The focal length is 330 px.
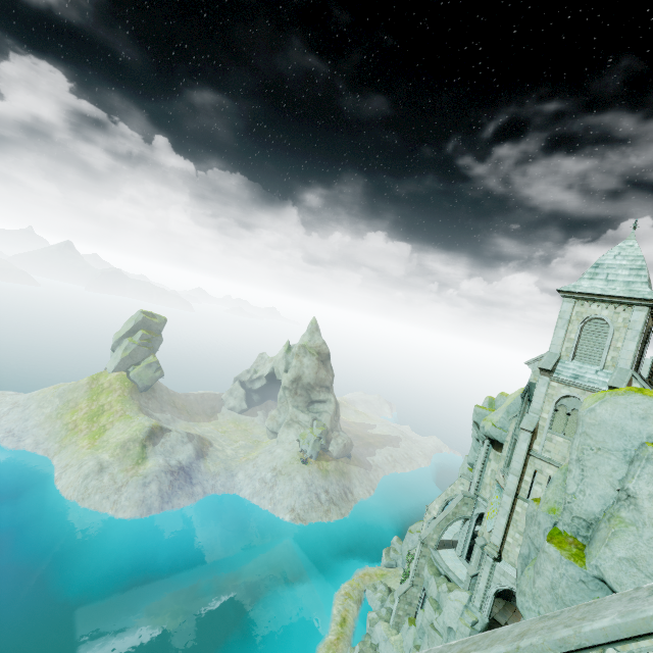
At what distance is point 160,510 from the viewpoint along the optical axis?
5097 cm

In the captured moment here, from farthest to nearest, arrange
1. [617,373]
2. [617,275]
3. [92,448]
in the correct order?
1. [92,448]
2. [617,275]
3. [617,373]

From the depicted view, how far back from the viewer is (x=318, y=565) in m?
51.6

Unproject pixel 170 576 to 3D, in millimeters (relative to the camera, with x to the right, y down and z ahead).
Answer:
(-21460, 34547, 45031)

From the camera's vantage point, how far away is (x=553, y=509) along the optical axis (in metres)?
8.94

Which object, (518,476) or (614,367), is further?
(518,476)

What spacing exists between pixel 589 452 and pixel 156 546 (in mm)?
56958

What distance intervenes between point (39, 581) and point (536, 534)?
58136 mm

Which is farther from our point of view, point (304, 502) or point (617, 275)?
point (304, 502)

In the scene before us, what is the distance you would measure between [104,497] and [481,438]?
2125 inches

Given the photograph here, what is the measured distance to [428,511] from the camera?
4072 cm

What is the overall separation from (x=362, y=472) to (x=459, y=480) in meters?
40.2

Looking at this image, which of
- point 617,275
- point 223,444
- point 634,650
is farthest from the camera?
point 223,444

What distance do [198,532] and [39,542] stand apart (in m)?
20.4

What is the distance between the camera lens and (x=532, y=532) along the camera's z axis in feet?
31.0

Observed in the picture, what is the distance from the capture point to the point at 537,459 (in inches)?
969

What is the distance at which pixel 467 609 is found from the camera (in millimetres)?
25906

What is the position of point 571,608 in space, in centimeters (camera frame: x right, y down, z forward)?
(355, 408, 472)

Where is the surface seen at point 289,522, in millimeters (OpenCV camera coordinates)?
(-6359, 33537, 55750)

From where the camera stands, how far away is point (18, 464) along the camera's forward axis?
55.5 m

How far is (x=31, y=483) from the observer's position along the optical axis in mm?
53625

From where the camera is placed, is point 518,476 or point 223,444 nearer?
point 518,476

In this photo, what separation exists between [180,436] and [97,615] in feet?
89.7
